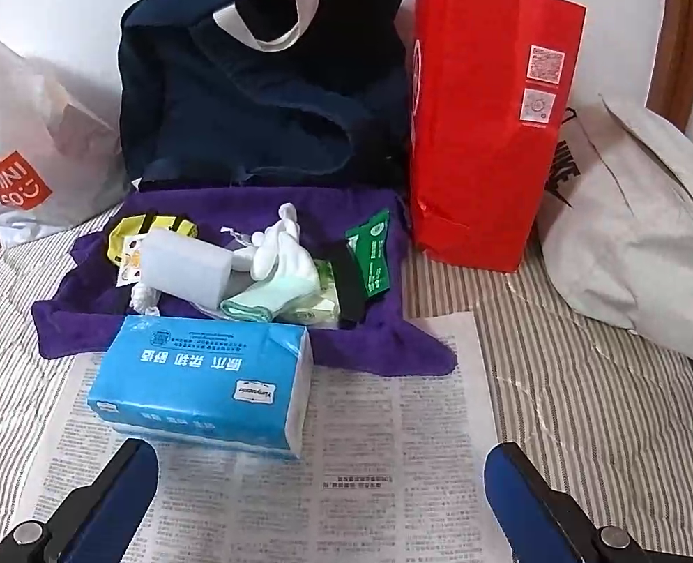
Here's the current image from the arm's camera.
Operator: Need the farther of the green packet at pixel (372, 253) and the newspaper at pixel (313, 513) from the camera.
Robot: The green packet.
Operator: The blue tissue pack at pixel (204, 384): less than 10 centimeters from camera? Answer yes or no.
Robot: No.
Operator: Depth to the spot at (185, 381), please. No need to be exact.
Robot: 27 centimeters.
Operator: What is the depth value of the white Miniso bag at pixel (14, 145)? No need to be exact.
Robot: 38 centimeters.
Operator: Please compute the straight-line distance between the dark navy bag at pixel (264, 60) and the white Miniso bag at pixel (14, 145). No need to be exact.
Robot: 32 centimeters.
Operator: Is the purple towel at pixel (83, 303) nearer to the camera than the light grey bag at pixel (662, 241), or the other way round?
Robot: The light grey bag.
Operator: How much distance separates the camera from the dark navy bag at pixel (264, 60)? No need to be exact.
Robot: 42 centimeters.
